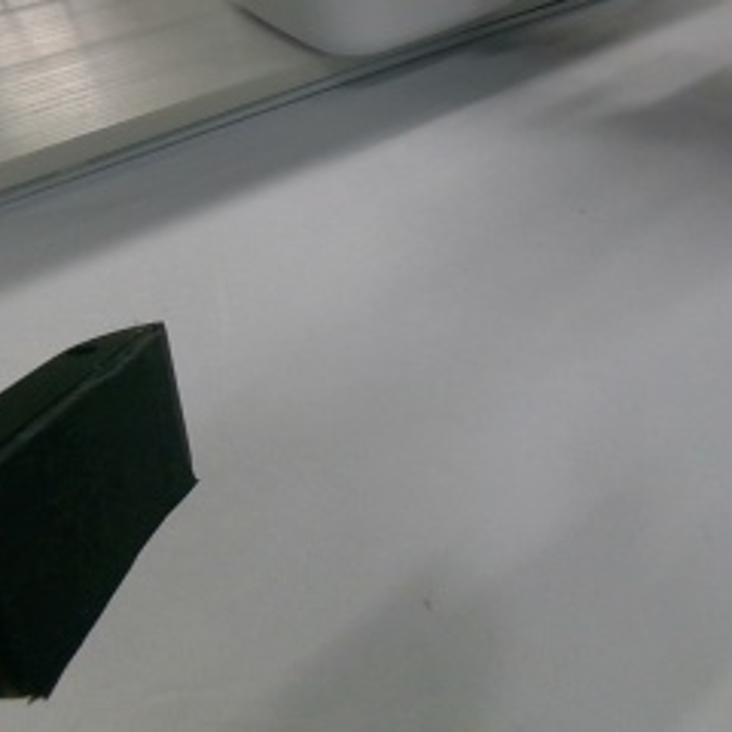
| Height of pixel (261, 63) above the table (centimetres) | 1.6 |
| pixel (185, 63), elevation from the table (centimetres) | 1.6 |
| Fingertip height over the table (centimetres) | 5.5 |
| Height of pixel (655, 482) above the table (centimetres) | 0.0 |
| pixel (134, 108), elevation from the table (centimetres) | 1.5 |
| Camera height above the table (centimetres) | 14.1 |
